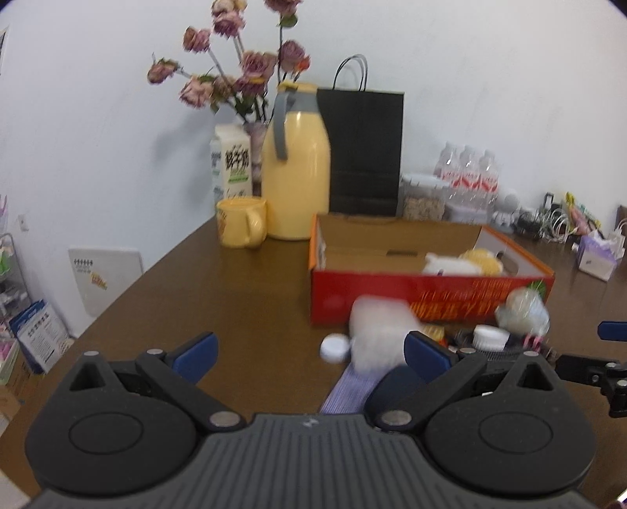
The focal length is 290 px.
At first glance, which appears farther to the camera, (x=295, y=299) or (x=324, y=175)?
(x=324, y=175)

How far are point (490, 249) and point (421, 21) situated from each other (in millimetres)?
659

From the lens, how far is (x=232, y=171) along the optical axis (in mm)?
610

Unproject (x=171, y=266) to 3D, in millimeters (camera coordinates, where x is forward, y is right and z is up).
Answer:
(458, -240, -8)

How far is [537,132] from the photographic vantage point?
2.143ft

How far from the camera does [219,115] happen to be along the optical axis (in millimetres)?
723

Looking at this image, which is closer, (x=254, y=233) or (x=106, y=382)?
(x=106, y=382)

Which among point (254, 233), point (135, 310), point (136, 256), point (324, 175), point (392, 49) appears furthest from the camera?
point (136, 256)

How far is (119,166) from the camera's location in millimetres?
791

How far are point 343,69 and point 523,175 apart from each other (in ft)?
2.069

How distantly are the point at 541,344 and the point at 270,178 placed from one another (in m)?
0.513

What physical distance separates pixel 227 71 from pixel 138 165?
0.414 metres

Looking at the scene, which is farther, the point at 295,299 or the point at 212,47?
the point at 212,47

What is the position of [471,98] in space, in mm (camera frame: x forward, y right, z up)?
(649, 453, 464)

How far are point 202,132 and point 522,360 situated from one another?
873mm

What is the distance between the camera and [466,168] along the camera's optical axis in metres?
0.707

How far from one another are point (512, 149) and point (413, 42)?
0.431 metres

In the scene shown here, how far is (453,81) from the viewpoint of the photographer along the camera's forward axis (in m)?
0.636

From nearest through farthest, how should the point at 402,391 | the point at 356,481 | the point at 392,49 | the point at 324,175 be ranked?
1. the point at 356,481
2. the point at 402,391
3. the point at 324,175
4. the point at 392,49

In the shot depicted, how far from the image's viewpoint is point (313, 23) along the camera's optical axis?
0.601m

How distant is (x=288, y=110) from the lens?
50.0cm

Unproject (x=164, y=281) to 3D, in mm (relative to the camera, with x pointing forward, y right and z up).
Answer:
(408, -226, -30)

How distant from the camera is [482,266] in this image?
355mm
